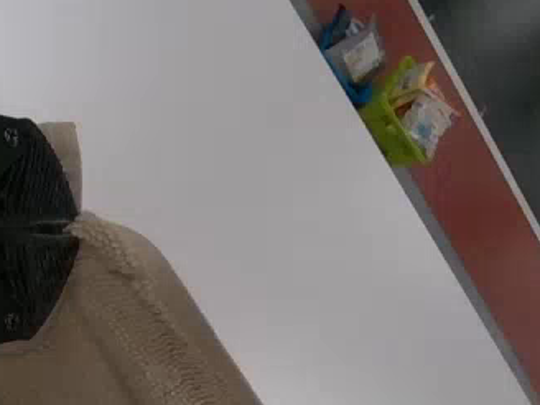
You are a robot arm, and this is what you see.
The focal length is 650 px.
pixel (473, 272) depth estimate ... 246 centimeters
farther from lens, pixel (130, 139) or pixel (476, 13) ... pixel (476, 13)
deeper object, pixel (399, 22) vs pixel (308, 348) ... pixel (399, 22)
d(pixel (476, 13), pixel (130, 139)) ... 363 centimeters
